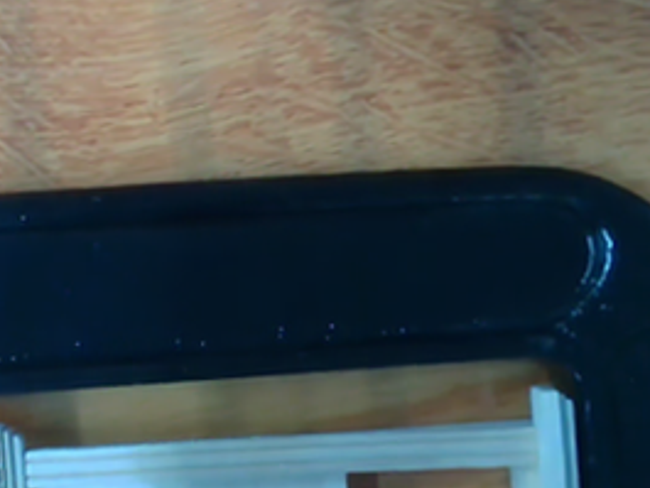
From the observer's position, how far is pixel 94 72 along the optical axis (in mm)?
258

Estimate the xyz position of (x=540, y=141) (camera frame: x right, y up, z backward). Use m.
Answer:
(0.051, 0.024, -0.275)

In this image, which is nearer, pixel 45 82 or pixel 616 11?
pixel 45 82

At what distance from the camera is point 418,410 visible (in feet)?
0.890

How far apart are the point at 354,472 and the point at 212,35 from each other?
4.24 inches

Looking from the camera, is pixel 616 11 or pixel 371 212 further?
pixel 616 11

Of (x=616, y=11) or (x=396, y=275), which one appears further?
(x=616, y=11)

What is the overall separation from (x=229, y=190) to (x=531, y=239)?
7.0 cm

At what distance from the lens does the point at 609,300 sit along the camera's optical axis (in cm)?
26.4

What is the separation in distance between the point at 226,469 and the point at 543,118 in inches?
4.42

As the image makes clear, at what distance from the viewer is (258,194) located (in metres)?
0.253

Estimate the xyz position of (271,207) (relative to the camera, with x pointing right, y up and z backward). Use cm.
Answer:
(-1.2, 0.8, -25.3)

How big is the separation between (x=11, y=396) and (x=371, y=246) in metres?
0.092

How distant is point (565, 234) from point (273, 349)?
0.235 ft

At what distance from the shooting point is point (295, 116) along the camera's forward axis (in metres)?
0.266

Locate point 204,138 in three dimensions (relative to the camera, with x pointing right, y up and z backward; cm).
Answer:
(-2.8, 2.5, -26.2)

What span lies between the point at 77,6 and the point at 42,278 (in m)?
0.065

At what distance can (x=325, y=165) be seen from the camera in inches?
10.52

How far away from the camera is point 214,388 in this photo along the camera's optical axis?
0.865 feet

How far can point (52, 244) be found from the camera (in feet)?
0.805

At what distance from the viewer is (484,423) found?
0.269 metres
